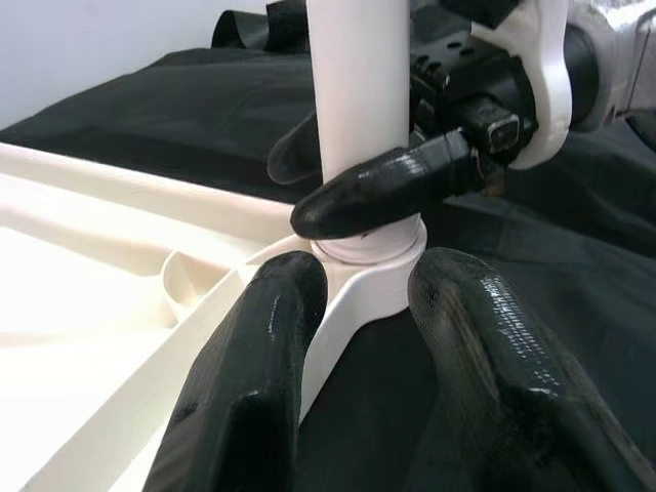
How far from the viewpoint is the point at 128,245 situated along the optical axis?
230mm

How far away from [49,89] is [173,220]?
0.419m

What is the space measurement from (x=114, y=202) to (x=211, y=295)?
0.405 feet

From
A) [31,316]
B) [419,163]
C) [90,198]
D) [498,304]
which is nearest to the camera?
[498,304]

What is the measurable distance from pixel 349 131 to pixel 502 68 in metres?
0.060

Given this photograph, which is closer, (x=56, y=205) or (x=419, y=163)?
(x=419, y=163)

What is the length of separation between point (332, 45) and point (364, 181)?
0.045 m

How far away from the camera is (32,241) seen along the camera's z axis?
0.253m

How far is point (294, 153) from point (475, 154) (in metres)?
0.089

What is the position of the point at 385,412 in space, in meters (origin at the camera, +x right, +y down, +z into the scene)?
(0.022, 0.067, 0.165)

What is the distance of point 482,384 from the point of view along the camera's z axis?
0.060m

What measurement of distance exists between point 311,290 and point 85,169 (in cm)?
23.2

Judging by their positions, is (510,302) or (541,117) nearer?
(510,302)

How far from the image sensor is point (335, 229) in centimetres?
15.2

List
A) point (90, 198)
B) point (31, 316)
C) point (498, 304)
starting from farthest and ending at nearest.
point (90, 198) → point (31, 316) → point (498, 304)

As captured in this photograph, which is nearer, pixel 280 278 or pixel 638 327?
pixel 280 278

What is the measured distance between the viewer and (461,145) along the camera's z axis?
145 millimetres

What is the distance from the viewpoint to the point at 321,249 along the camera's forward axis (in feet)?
0.593

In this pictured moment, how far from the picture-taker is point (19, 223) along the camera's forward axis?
10.38 inches

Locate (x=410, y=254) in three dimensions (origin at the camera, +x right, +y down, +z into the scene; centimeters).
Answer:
(3.5, 0.4, 18.2)

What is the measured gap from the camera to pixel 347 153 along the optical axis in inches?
6.00

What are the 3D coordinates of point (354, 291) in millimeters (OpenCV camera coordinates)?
(10, 20, 176)

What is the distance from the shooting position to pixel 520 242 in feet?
0.752
